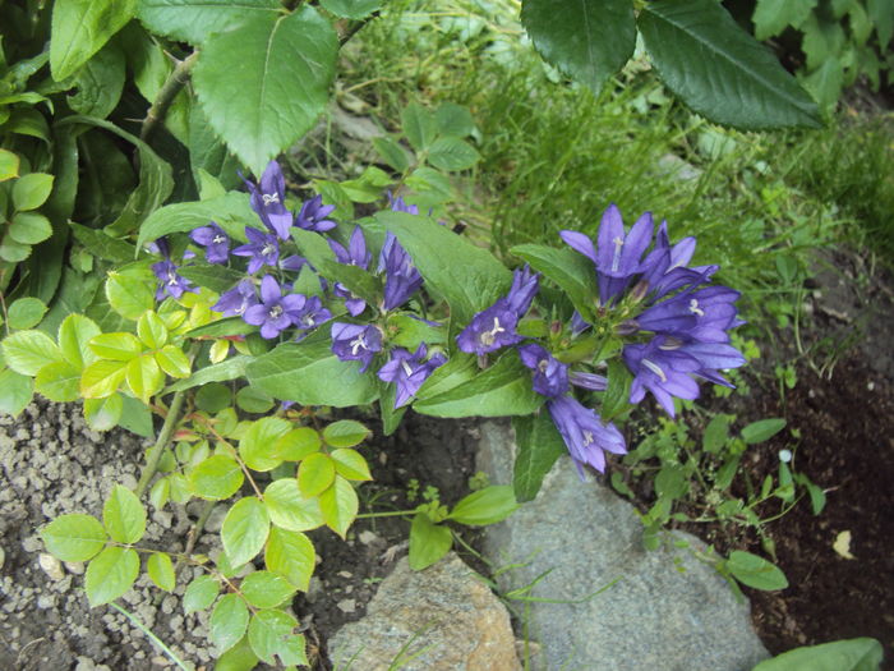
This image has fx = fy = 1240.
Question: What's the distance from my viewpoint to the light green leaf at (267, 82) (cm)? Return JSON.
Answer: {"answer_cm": 35}

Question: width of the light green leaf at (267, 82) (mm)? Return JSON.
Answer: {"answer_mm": 45}

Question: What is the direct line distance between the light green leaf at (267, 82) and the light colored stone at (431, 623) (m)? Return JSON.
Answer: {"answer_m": 0.24}

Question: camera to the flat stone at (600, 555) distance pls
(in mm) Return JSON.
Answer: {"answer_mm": 560}

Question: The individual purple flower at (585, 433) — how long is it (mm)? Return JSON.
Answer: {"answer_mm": 28}

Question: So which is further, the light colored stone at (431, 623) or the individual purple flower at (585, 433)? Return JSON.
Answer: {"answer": "light colored stone"}

